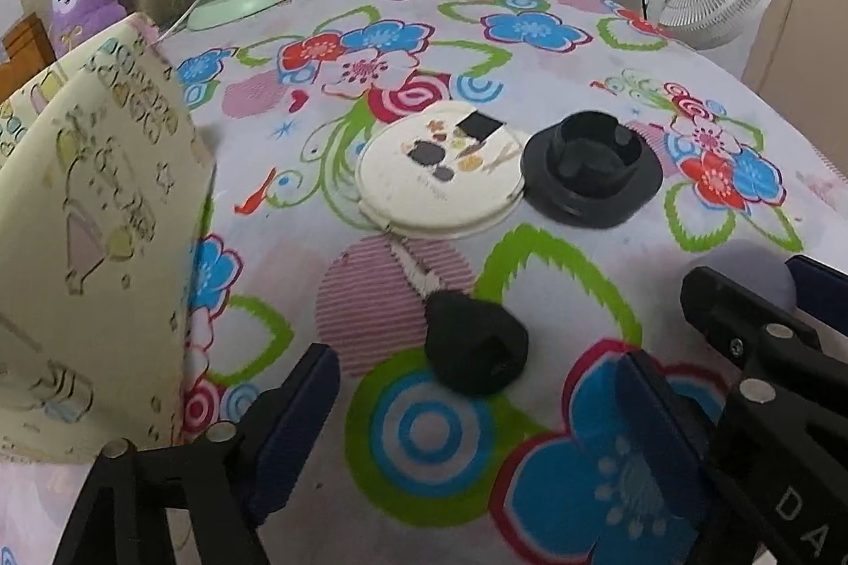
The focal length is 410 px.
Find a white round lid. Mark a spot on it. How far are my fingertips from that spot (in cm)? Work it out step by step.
Where the fingertips would meet: pixel (473, 346), depth ≈ 13.1 cm
White round lid: pixel (437, 187), depth ≈ 16.0 cm
Ahead = object depth - fingertip depth = 16.0 - 13.1 = 2.9 cm
Right of the fingertips ≈ -1.4 cm
Down from the fingertips ≈ -5.5 cm
Straight-line distance = √(ahead² + right² + down²) = √(2.9² + (-1.4)² + (-5.5)²) = 6.4 cm
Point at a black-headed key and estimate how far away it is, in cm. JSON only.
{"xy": [477, 347], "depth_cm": 12.2}
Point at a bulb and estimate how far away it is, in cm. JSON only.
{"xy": [754, 264], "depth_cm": 12.3}
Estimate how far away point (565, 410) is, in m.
0.114
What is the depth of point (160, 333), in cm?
10.4
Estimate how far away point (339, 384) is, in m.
0.110
